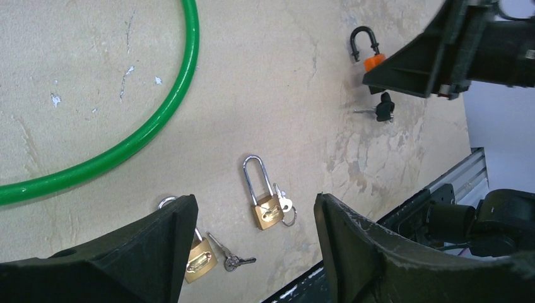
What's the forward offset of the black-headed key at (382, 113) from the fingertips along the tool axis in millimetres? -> About 215 mm, forward only.
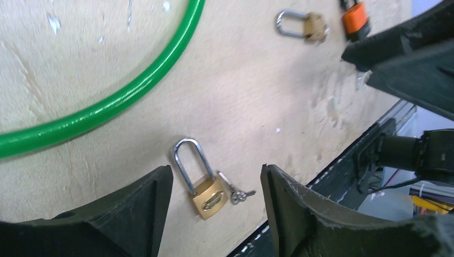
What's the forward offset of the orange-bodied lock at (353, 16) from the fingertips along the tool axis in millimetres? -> About 250 mm, forward only.
